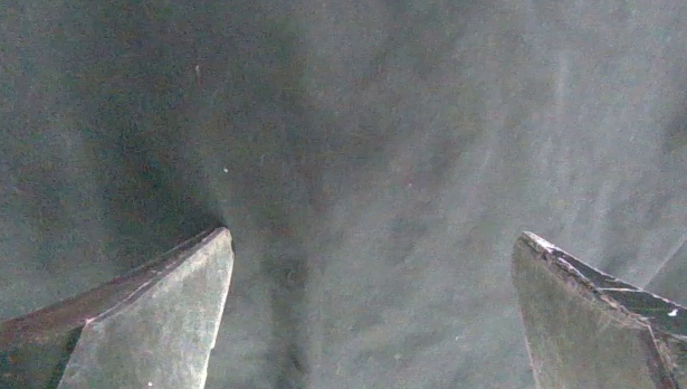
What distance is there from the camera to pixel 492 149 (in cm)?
18.0

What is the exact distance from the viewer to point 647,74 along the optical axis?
0.20 metres

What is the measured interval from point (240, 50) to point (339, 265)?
8.1cm

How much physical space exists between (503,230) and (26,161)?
0.17 m

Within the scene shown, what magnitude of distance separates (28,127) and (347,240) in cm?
9.8

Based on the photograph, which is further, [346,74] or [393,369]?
[393,369]

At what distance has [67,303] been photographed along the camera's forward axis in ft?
0.31

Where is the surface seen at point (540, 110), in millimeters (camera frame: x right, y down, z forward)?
(77, -33, 184)

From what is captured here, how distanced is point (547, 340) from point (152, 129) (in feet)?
0.38

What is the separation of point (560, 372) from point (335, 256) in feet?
0.27

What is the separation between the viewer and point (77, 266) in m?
0.14

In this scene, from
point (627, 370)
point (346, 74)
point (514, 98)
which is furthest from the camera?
point (514, 98)

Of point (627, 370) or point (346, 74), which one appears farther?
point (346, 74)

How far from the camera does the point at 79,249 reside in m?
0.14

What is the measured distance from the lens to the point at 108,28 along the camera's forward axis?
120 mm

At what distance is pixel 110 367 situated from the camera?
8.4 cm

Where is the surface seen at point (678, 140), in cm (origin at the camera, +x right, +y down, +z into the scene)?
(16.8, -2.7, 23.1)

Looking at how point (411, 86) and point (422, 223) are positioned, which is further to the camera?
point (422, 223)

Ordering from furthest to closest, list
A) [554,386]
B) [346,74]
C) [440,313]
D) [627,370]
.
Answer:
[440,313]
[346,74]
[554,386]
[627,370]

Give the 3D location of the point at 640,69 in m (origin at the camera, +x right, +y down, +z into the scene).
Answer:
(0.130, -0.055, 0.203)

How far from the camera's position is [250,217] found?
153 mm

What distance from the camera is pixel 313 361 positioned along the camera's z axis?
0.19 metres

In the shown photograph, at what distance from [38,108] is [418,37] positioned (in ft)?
0.35
